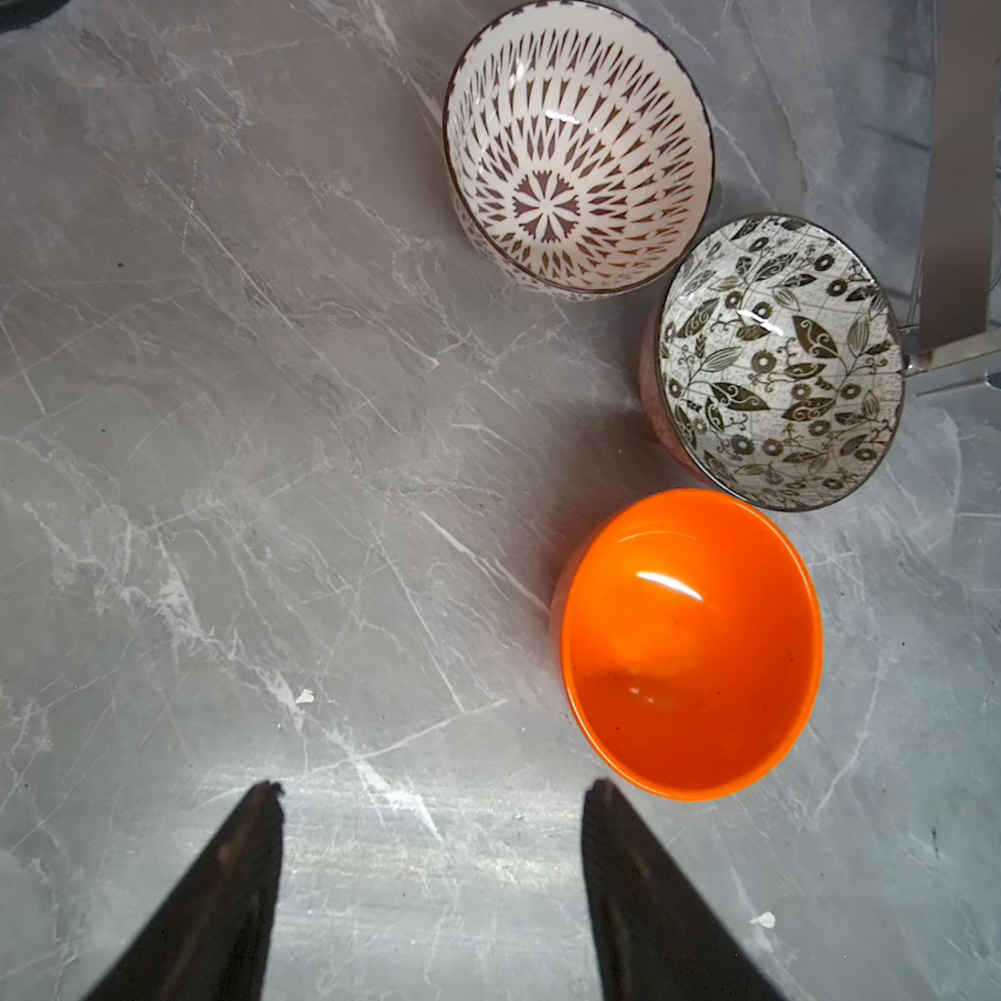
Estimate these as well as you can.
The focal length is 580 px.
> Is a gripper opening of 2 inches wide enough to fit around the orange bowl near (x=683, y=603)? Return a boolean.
False
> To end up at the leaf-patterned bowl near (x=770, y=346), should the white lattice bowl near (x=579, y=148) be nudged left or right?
Right
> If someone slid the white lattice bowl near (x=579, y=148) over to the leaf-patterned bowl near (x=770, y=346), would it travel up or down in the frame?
Down
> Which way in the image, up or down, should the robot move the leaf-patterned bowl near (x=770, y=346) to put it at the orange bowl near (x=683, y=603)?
Down
